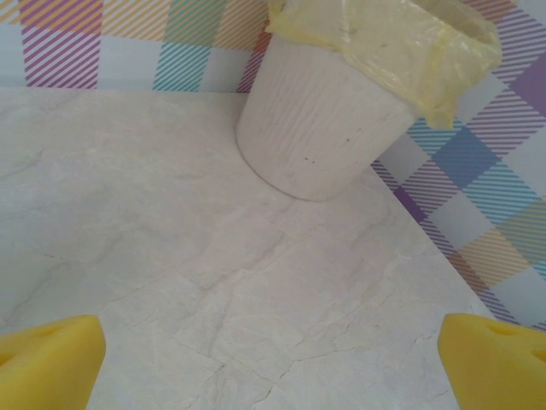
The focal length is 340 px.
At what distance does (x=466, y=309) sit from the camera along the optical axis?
55.0 centimetres

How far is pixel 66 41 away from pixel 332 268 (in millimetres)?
462

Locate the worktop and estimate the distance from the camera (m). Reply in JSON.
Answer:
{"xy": [171, 239], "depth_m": 0.391}

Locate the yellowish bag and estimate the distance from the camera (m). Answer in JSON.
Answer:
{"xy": [384, 43], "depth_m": 0.337}

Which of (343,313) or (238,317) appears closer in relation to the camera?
(238,317)

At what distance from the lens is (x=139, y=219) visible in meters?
0.388

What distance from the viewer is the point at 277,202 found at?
20.08 inches

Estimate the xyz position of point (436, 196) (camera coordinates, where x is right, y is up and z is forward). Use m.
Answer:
(0.346, 0.021, 0.686)

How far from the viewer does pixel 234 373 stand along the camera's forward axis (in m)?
0.329

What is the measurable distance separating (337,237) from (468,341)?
0.444m

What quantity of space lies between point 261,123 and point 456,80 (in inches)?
9.75

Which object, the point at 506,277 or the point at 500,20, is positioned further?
the point at 506,277

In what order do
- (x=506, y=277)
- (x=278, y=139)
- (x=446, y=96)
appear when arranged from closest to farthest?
(x=446, y=96), (x=278, y=139), (x=506, y=277)

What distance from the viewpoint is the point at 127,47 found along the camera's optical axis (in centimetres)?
47.4

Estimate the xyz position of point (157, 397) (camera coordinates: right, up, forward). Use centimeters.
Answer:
(-9.7, -16.7, 28.9)

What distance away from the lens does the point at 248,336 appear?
1.179 ft

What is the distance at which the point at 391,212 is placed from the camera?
62.9 centimetres

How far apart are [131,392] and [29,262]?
0.502 feet

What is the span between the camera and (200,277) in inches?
14.88
